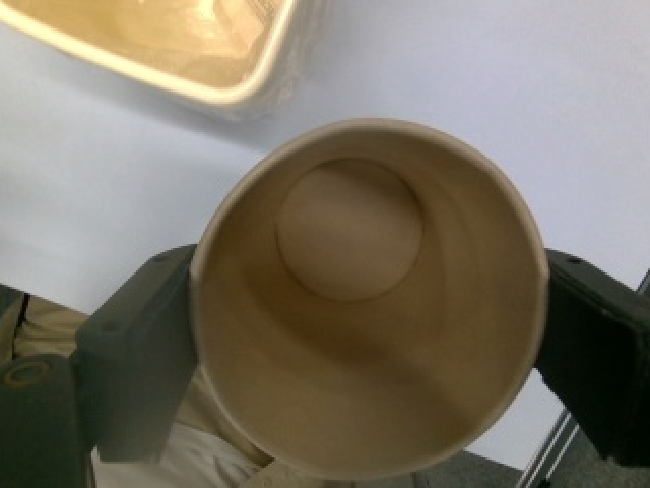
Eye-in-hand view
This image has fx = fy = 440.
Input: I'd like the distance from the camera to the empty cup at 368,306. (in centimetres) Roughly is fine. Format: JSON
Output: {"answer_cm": 18}
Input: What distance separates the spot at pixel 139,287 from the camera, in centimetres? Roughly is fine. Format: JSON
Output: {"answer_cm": 8}
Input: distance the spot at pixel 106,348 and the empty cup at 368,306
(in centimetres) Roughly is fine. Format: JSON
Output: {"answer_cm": 12}
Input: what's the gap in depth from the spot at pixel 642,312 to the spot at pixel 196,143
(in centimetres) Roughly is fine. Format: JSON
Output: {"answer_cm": 30}
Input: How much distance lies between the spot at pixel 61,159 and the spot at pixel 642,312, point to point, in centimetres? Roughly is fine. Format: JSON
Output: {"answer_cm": 42}
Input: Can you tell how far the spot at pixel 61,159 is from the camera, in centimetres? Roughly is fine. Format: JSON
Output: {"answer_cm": 38}
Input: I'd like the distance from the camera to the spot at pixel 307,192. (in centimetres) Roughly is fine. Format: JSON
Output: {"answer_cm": 17}
